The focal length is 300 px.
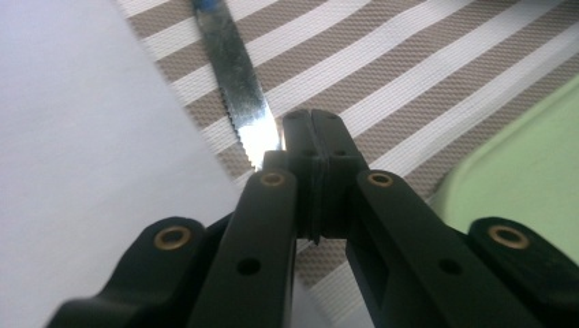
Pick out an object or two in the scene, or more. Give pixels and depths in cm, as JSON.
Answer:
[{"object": "knife", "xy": [235, 75], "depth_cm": 11.4}]

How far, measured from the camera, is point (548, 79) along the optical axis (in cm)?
12.5

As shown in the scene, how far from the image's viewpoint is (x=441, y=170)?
0.367 feet

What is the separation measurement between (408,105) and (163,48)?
0.10 metres

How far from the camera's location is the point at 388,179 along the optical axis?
0.08 m

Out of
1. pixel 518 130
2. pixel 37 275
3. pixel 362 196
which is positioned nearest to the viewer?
pixel 362 196

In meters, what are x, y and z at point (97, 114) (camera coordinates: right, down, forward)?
(-0.070, -0.018, 0.107)

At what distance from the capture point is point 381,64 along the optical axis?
0.397 feet

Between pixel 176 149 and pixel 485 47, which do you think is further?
pixel 485 47

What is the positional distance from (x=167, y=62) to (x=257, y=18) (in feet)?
0.13

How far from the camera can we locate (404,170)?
0.11 m

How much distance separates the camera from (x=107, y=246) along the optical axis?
9.7 cm

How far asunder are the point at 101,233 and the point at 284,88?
8.2 centimetres

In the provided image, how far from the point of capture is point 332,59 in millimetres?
120

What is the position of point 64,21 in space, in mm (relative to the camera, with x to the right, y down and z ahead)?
(-88, -56, 115)

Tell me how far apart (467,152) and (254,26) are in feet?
0.32

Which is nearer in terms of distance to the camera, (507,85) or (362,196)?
(362,196)

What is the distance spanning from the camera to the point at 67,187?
0.328 ft
